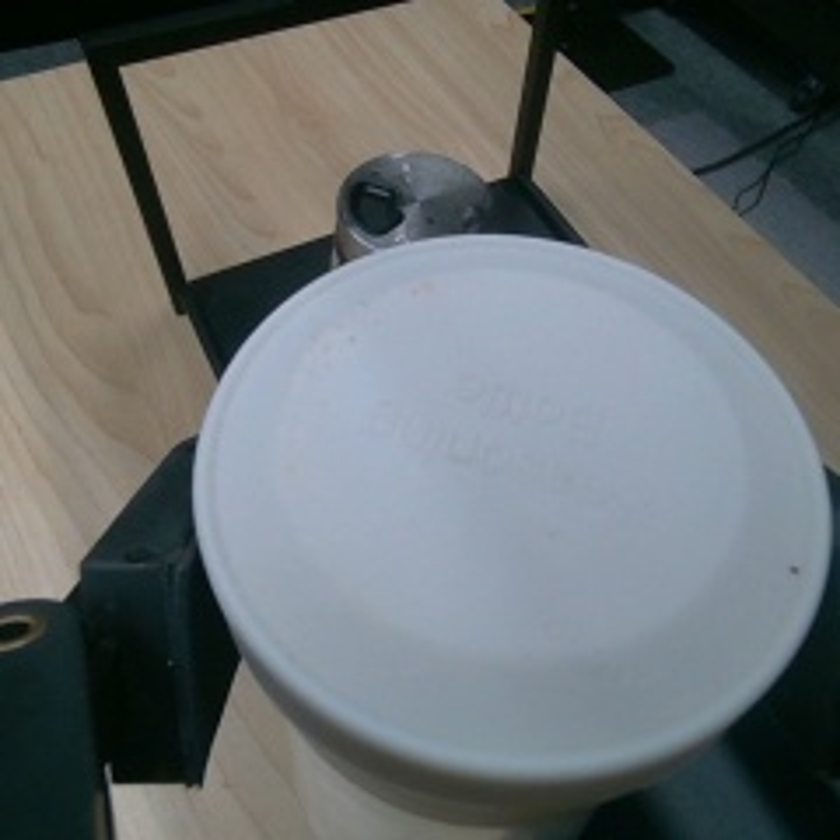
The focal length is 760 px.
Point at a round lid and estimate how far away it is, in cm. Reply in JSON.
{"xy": [512, 495], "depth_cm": 7.3}
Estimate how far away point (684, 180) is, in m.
0.463
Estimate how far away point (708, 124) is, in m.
1.654
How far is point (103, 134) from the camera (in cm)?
46.3
